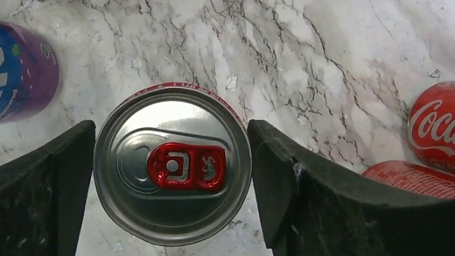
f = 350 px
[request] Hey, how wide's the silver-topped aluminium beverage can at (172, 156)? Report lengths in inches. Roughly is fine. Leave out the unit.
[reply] 2
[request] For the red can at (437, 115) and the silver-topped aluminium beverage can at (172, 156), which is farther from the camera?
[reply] red can
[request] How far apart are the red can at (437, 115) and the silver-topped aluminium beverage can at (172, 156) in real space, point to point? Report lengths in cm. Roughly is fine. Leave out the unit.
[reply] 19
